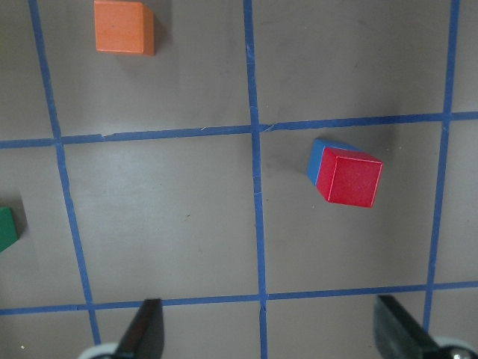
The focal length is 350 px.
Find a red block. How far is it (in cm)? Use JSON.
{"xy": [349, 175], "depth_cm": 34.6}
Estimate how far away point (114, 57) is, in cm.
40.5
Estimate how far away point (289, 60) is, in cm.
40.8
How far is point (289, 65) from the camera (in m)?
0.409
